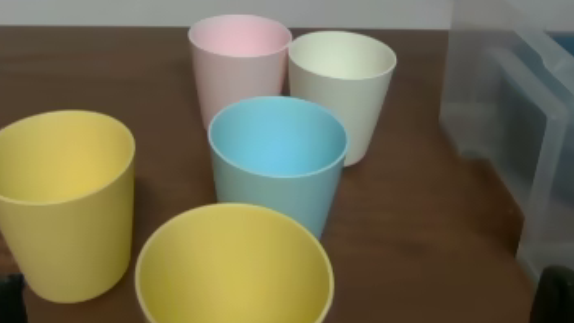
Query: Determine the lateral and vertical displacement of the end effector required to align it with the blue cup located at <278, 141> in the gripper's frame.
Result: right by 0.5 centimeters, down by 8.6 centimeters
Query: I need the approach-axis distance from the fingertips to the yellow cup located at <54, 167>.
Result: 17.8 centimeters
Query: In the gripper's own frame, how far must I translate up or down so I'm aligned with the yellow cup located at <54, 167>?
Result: down by 8.5 centimeters
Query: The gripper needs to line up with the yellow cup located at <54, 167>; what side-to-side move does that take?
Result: left by 11.9 centimeters
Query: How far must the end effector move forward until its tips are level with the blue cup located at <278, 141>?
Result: 21.1 centimeters
